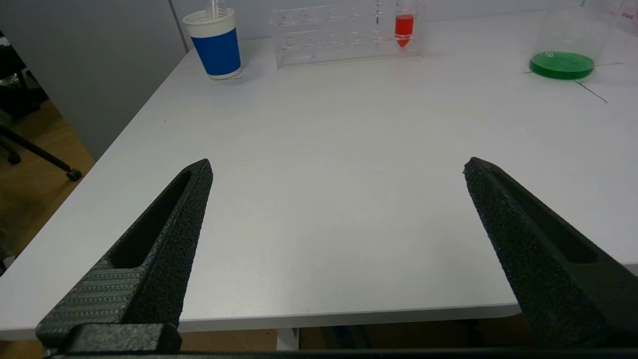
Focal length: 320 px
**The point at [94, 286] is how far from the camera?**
0.069 meters, roughly.

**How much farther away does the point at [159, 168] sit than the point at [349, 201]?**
Roughly 0.068 meters.

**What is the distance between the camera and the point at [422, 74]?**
Its depth is about 0.467 meters.

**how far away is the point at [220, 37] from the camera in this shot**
Approximately 0.481 meters.

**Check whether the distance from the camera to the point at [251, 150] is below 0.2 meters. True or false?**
False.

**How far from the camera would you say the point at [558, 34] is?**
Roughly 0.410 meters.

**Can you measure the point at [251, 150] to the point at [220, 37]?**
About 0.225 meters apart.

